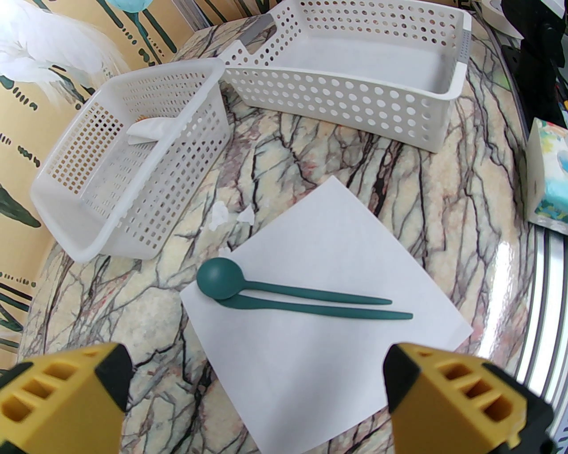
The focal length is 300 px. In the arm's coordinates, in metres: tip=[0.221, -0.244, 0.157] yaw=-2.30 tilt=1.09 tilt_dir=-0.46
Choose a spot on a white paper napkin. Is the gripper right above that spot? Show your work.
White paper napkin: pixel (300, 377)
Where the gripper would land: (329, 364)
Error right in the picture ≈ -0.025 m
Error up in the picture ≈ -0.008 m
Picture right, in the arm's axes = (cos(yaw), sin(yaw)) = (cos(-2.30), sin(-2.30)) = (-0.666, -0.746)
Picture up, in the arm's axes = (-sin(yaw), cos(yaw)) = (0.746, -0.666)
Move = error right * picture right + error up * picture up = -0.025 * (-0.666, -0.746) + (-0.008) * (0.746, -0.666) = (0.011, 0.024) m
New position = tip + move = (0.221, -0.244) + (0.011, 0.024) = (0.232, -0.220) m
Length of the move = sqrt(0.011^2 + 0.024^2) = 0.026 m
Lined up (within 0.02 m)? 0.026 >= 0.02, so no
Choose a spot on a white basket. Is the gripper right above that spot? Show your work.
White basket: pixel (105, 194)
Where the gripper would land: (329, 364)
Error right in the picture ≈ -0.324 m
Error up in the picture ≈ 0.264 m
Picture right, in the arm's axes = (cos(yaw), sin(yaw)) = (cos(-2.30), sin(-2.30)) = (-0.666, -0.746)
Picture up, in the arm's axes = (-sin(yaw), cos(yaw)) = (0.746, -0.666)
Move = error right * picture right + error up * picture up = -0.324 * (-0.666, -0.746) + 0.264 * (0.746, -0.666) = (0.413, 0.066) m
New position = tip + move = (0.221, -0.244) + (0.413, 0.066) = (0.634, -0.178) m
Length of the move = sqrt(0.413^2 + 0.066^2) = 0.418 m
Lined up (within 0.02 m)? 0.418 >= 0.02, so no
